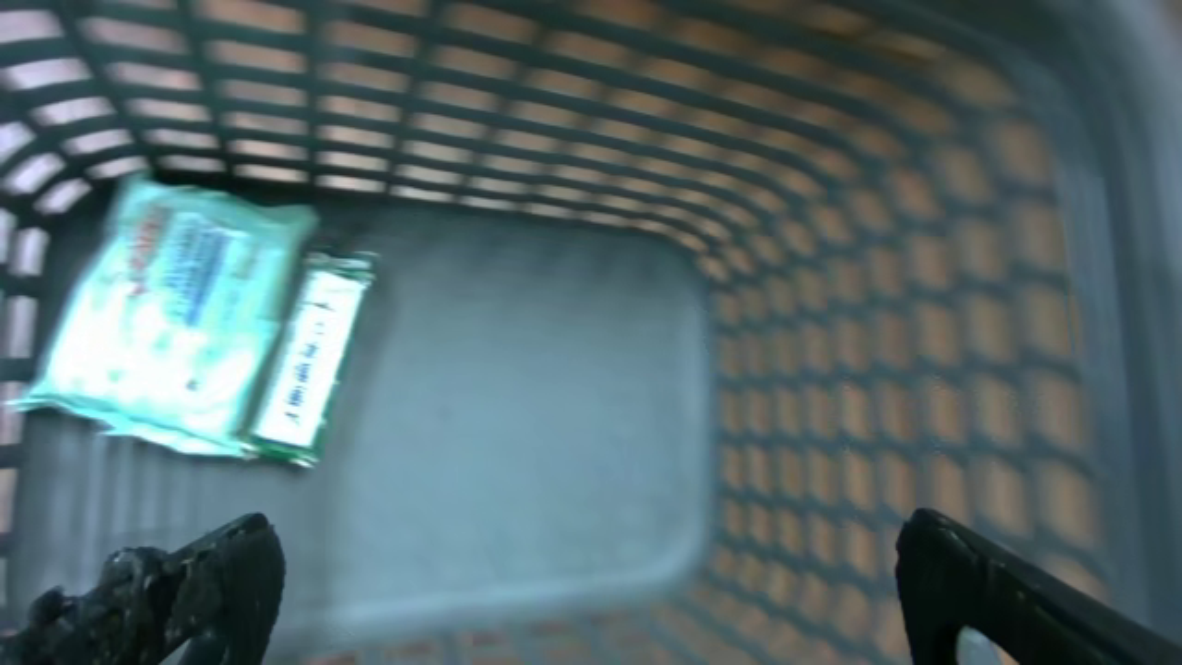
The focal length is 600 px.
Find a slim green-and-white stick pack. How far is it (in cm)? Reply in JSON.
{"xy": [311, 357], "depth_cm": 28.4}
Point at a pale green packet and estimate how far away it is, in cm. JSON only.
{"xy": [163, 313], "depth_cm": 26.5}
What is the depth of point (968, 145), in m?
0.242
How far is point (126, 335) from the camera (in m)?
0.257
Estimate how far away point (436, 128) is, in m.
0.259
